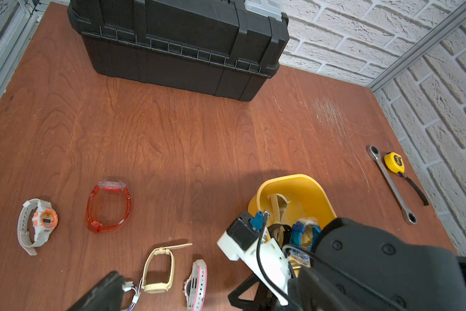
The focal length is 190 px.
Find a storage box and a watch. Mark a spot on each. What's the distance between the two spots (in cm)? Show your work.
Storage box: at (204, 46), depth: about 36.7 cm
Watch: at (45, 216), depth: about 26.5 cm
Gap in the image plane: about 36.8 cm
Depth gap = 36.7 - 26.5 = 10.2 cm
Distance = sqrt(gap in the image plane^2 + depth gap^2) = sqrt(36.8^2 + 10.2^2) = 38.2 cm
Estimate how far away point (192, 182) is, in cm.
37.1
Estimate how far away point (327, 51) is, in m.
0.633
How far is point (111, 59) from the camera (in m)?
0.379
